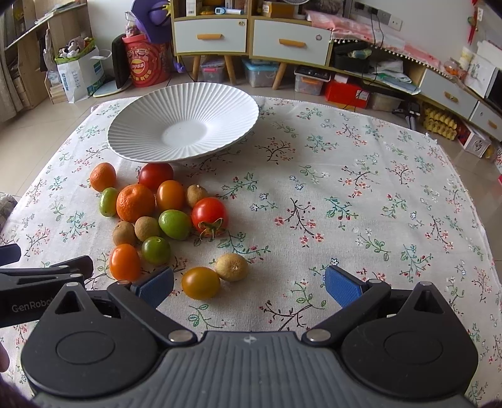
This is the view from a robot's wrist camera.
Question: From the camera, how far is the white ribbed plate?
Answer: 326 mm

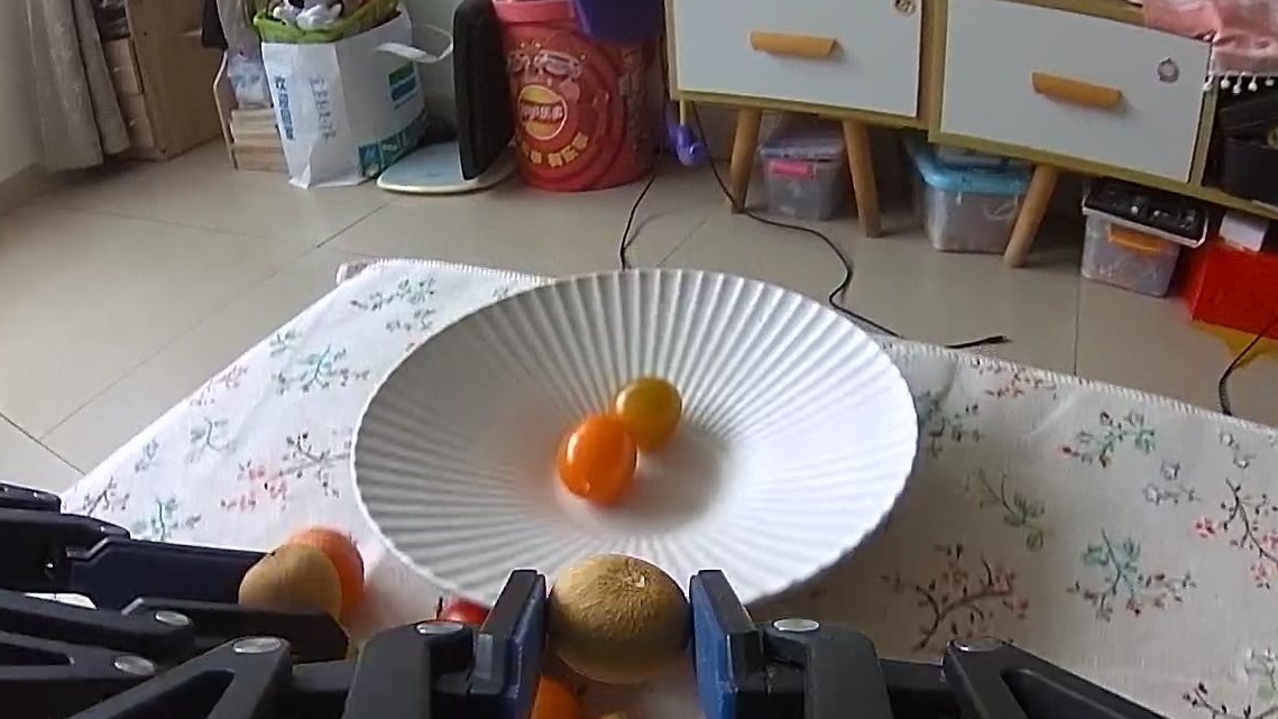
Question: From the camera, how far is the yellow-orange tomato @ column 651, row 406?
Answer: 326 mm

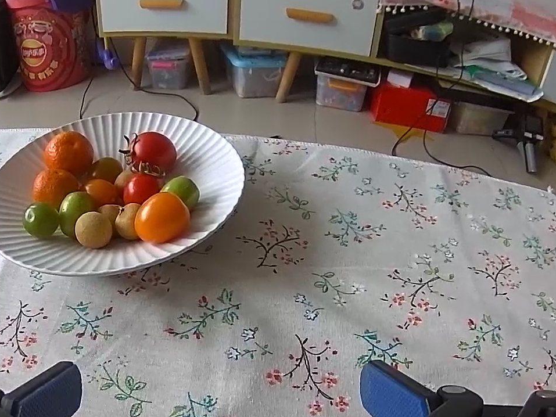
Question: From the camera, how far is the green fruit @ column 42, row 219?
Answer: 281 mm

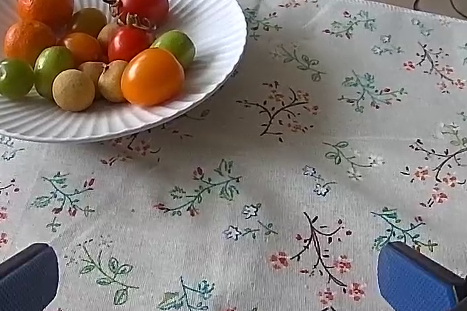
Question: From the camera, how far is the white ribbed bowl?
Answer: 350 mm

